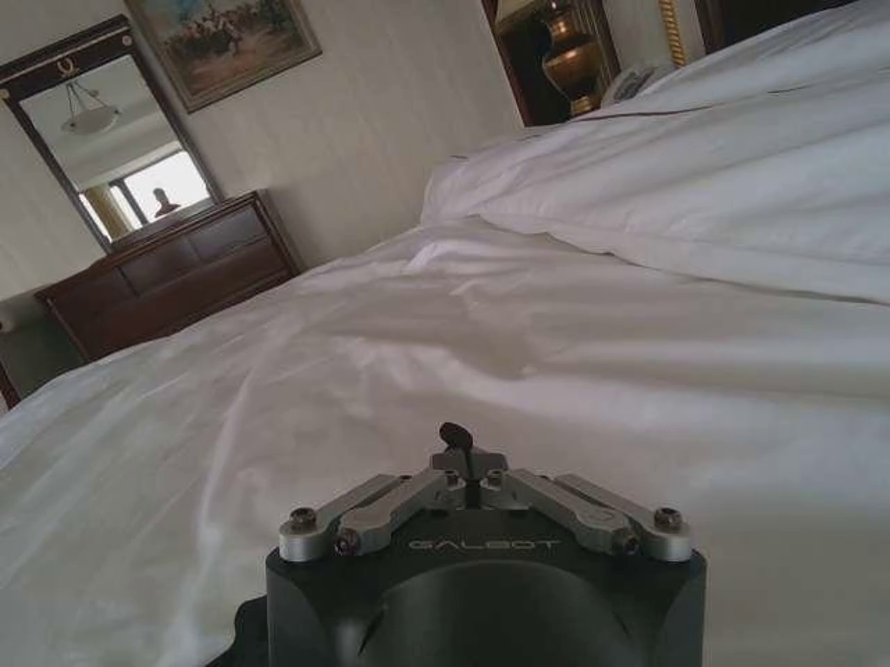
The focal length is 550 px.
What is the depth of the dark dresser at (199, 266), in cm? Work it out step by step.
Real span: about 113.2 cm
Opposite edges: (64, 327), (277, 231)
Span in the image = sqrt((277 - 64)^2 + (327 - 231)^2) = 234 px
Distance = focal length * real span / span in the image = 550 * 113.2 / 234 = 266.1 cm
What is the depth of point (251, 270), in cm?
274.8
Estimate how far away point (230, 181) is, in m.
3.052
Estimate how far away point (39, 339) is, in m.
2.655
